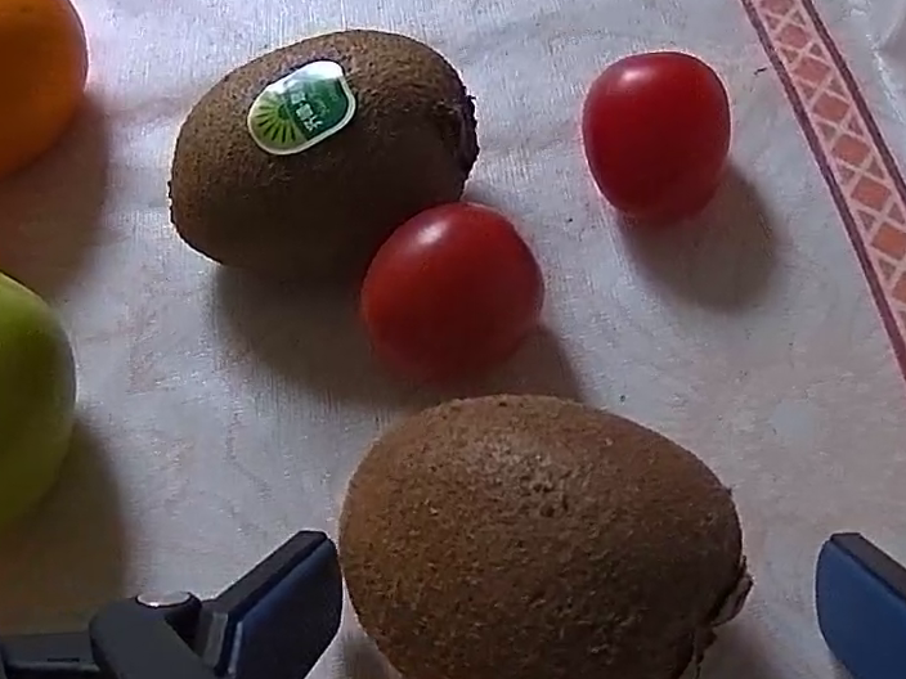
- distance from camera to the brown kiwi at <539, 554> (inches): 4.8
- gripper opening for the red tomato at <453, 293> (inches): 1.3
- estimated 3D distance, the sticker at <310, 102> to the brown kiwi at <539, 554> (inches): 3.9
